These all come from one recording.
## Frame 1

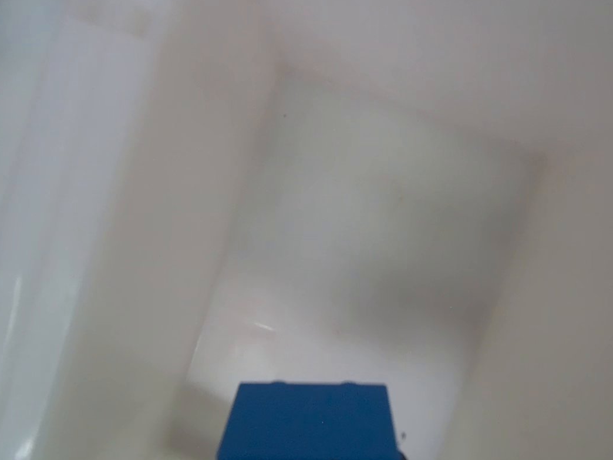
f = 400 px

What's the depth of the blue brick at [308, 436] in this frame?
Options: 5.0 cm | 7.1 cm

7.1 cm

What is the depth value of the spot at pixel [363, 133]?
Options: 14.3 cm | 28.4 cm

14.3 cm

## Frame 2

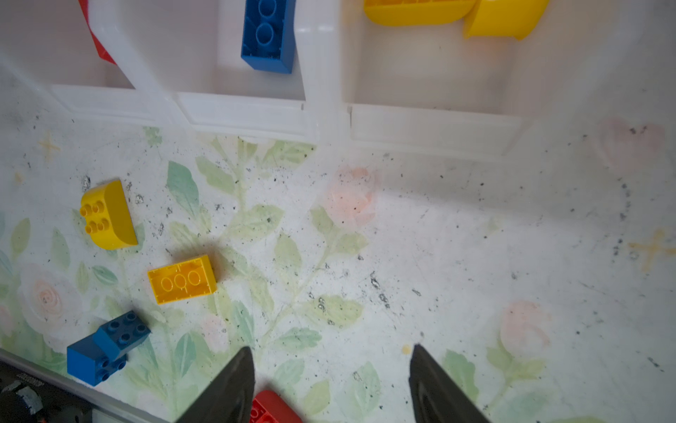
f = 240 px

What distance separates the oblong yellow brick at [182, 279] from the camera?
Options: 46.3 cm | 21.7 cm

21.7 cm

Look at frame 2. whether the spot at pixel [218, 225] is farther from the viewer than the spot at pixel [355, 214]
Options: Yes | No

Yes

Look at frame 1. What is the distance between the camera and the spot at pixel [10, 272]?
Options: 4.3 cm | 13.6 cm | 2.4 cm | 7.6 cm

7.6 cm

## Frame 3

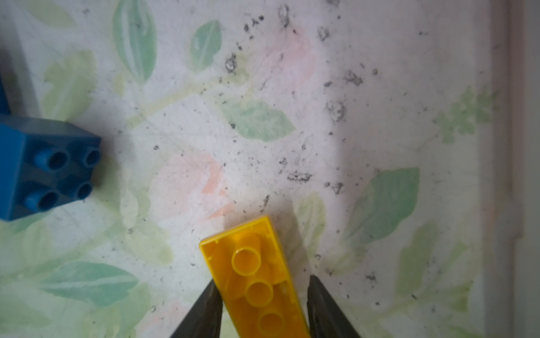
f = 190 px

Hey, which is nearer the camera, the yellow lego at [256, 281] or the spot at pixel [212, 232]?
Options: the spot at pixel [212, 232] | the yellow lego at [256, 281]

the yellow lego at [256, 281]

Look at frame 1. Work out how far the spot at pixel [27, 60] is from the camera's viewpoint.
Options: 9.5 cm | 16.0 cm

16.0 cm

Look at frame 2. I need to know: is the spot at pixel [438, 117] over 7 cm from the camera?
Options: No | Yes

Yes

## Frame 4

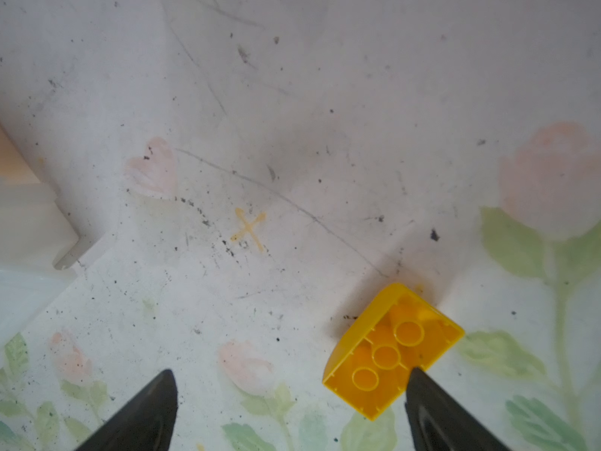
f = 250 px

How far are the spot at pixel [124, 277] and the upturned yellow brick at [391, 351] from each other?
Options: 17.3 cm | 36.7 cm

17.3 cm

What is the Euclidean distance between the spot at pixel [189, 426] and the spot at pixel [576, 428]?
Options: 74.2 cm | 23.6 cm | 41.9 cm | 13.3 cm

23.6 cm

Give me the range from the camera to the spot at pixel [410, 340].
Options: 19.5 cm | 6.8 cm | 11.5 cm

11.5 cm

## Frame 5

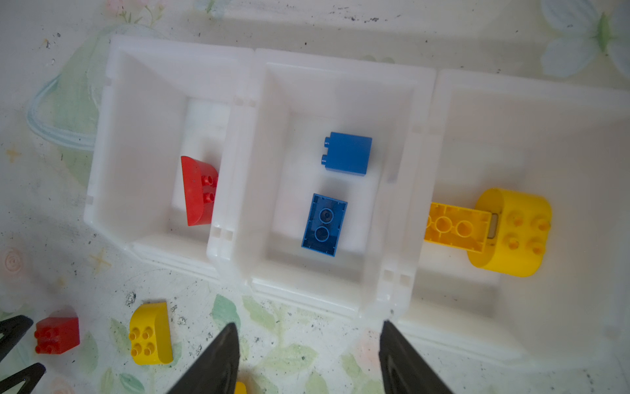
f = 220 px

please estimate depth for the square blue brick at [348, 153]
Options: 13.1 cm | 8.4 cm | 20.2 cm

20.2 cm

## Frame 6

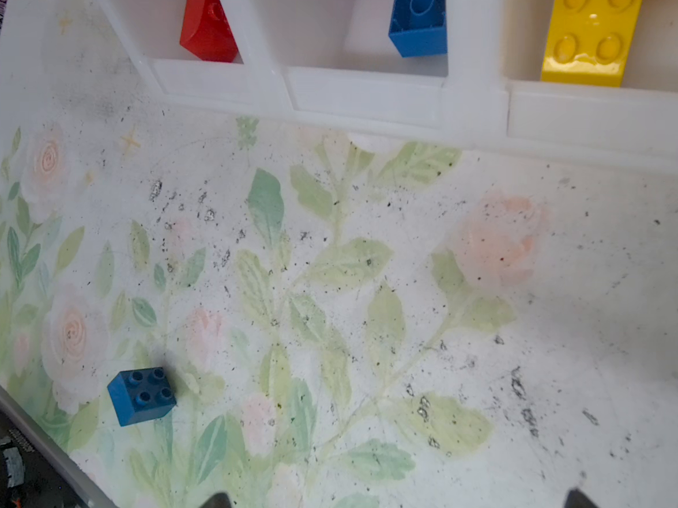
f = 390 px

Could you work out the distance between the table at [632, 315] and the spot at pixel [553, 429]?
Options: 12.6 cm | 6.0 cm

6.0 cm

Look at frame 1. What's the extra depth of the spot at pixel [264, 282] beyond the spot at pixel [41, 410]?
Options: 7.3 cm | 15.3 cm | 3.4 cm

7.3 cm

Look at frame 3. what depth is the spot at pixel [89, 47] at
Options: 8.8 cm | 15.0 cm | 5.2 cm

8.8 cm

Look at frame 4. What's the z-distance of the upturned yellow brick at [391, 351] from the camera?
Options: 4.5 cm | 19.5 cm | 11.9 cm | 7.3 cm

11.9 cm

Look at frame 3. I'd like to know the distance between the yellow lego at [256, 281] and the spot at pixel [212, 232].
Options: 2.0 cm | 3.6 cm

3.6 cm

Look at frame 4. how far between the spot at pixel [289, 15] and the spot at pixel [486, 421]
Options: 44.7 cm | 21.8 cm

21.8 cm

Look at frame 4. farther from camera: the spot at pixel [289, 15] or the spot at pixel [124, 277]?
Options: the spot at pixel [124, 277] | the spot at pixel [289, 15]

the spot at pixel [124, 277]

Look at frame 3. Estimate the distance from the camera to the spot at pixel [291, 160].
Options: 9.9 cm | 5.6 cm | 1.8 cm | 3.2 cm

9.9 cm

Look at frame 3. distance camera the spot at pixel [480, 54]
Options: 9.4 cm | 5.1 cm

9.4 cm

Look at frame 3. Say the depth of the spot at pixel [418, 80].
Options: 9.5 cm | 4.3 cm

9.5 cm

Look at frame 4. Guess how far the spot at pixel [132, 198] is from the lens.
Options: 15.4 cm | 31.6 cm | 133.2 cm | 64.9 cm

15.4 cm

